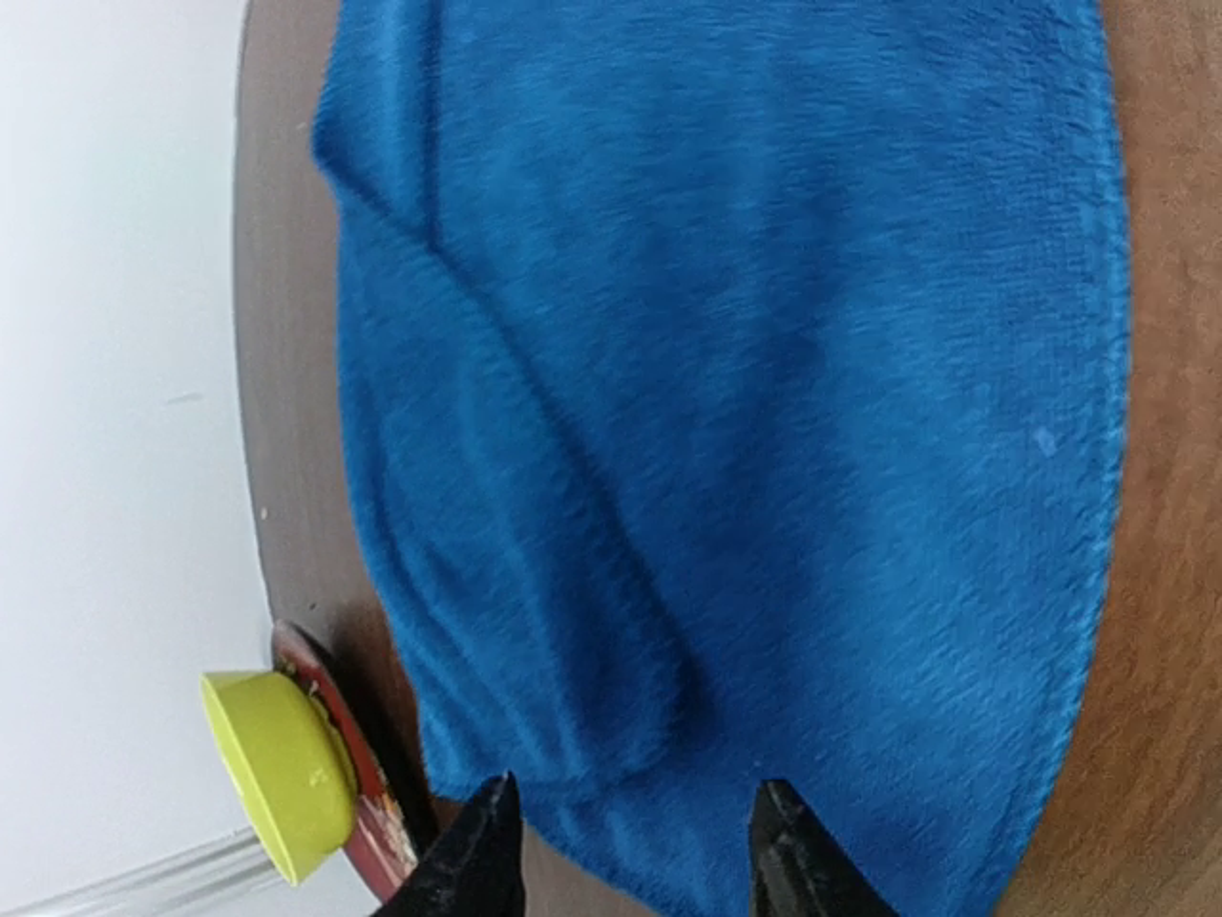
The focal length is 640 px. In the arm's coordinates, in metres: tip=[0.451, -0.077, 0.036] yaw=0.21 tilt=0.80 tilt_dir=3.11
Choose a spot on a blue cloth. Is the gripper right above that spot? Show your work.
Blue cloth: at (736, 297)
Spot straight below the gripper: (728, 745)
Error right in the picture ≈ -0.004 m
Error up in the picture ≈ 0.078 m
Picture right, in the arm's axes = (cos(yaw), sin(yaw)) = (cos(0.21), sin(0.21)) = (0.978, 0.208)
Picture up, in the arm's axes = (-sin(yaw), cos(yaw)) = (-0.208, 0.978)
Move = error right * picture right + error up * picture up = -0.004 * (0.978, 0.208) + 0.078 * (-0.208, 0.978) = (-0.020, 0.075) m
New position = tip + move = (0.451, -0.077) + (-0.020, 0.075) = (0.431, -0.002) m
Length of the move = sqrt((-0.020)^2 + 0.075^2) = 0.078 m
Lined up (within 0.02 m)? 0.078 >= 0.02, so no
